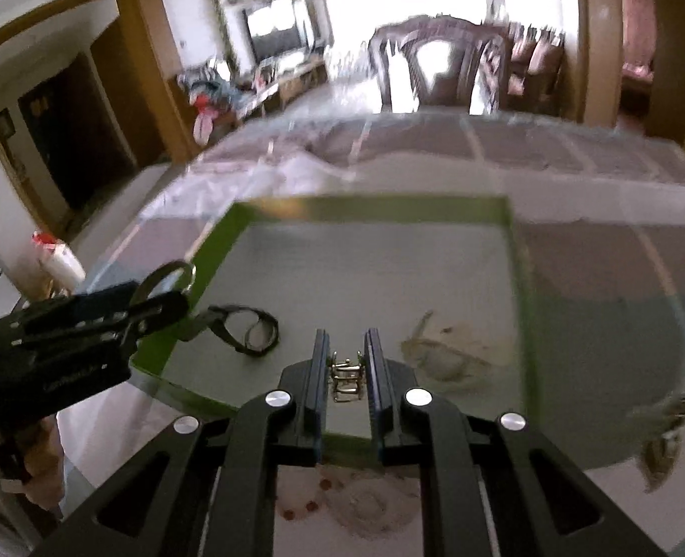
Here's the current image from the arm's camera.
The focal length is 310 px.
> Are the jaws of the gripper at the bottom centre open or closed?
They are mostly closed, with just a narrow gap between them.
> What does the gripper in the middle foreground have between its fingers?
A small shiny metallic piece
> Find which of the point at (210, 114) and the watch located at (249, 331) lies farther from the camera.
Farther: the point at (210, 114)
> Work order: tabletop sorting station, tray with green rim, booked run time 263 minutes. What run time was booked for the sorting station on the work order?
263 minutes
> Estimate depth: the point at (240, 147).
The depth is 0.621 metres.
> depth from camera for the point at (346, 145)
Its depth is about 0.514 metres.
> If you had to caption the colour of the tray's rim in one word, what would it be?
Green
